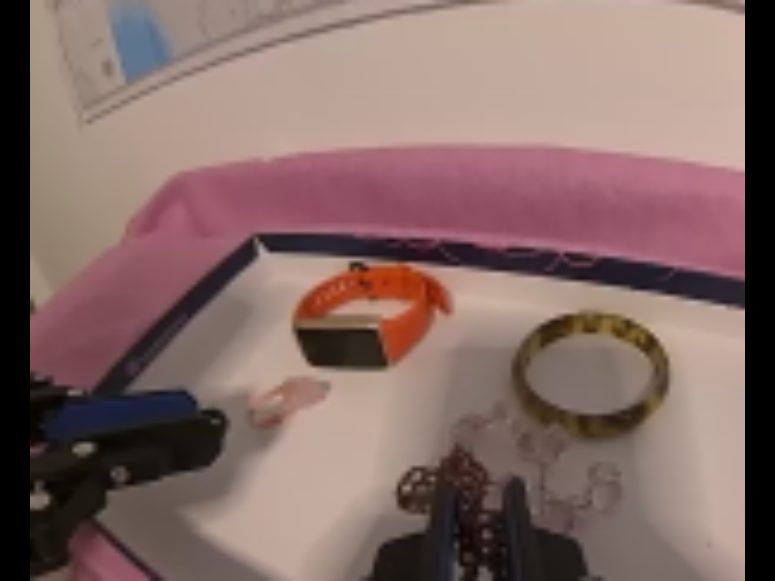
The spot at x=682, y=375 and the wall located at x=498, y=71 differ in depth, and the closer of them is the spot at x=682, y=375.
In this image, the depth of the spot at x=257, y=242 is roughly thirty-one centimetres.
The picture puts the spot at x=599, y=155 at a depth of twenty-six centimetres.
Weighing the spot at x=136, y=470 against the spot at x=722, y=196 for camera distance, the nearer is the spot at x=136, y=470.
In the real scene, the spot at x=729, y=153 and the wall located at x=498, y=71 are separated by fourteen centimetres, point to point.
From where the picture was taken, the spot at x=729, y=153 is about twenty-two centimetres away.
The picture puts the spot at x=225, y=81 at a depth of thirty-nine centimetres.
